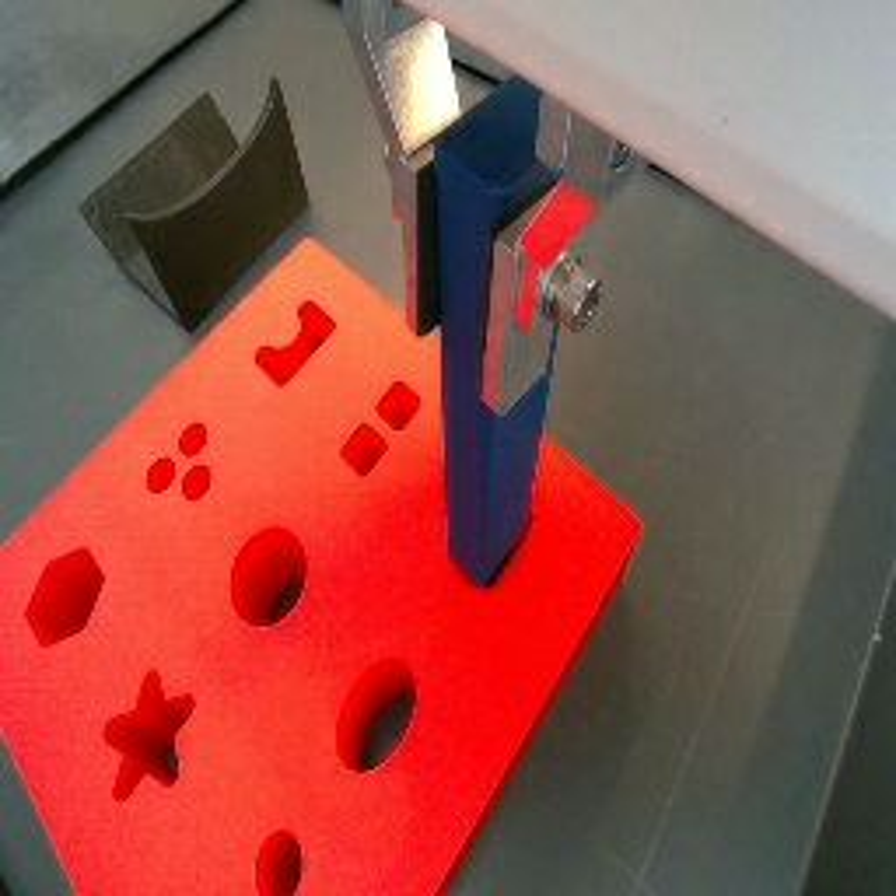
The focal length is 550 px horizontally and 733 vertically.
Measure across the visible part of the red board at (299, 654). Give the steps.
True span ≈ 23.1 cm
Opposite edges: (81, 468), (483, 811)
Span in pixels = √((483 − 81)² + (811 − 468)²) = 528 px
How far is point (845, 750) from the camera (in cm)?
23.9
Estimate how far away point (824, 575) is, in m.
0.273
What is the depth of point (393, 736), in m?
0.255
